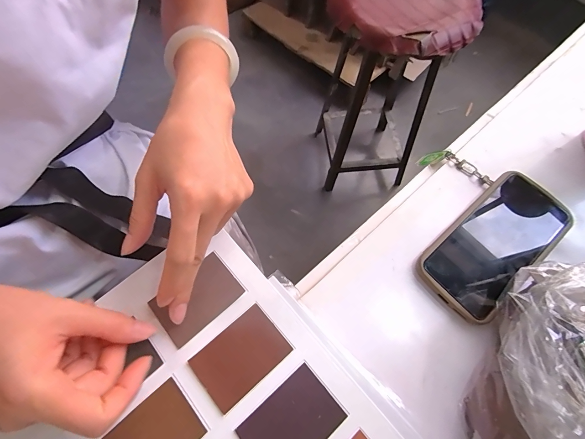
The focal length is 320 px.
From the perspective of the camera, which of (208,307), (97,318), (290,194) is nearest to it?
(97,318)

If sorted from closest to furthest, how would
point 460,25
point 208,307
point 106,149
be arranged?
point 208,307 < point 106,149 < point 460,25

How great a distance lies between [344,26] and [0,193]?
0.728 metres

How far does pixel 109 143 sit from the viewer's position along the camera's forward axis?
0.316 m

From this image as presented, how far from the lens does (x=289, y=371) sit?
0.245 meters

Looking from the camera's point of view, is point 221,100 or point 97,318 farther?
point 221,100

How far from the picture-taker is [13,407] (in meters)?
0.167

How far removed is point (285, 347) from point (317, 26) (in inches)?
59.10

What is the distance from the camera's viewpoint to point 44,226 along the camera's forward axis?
0.258 metres

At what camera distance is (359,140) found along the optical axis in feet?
4.451

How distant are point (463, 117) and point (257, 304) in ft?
4.509

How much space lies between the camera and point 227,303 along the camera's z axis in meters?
0.266

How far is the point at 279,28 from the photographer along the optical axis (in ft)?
4.820

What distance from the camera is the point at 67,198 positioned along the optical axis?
0.886ft

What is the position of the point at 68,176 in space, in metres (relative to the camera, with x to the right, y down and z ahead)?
(-0.191, -0.037, 0.270)

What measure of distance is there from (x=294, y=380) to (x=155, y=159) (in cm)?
19.6

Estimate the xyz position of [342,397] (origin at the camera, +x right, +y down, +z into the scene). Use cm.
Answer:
(3.8, 13.4, 23.9)

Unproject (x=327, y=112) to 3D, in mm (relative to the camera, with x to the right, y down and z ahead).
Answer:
(131, -401, 1193)

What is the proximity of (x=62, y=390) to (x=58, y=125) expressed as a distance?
0.169 metres

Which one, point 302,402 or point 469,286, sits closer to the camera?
point 302,402

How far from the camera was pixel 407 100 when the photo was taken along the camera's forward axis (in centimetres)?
139.4

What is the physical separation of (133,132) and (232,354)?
0.851 feet
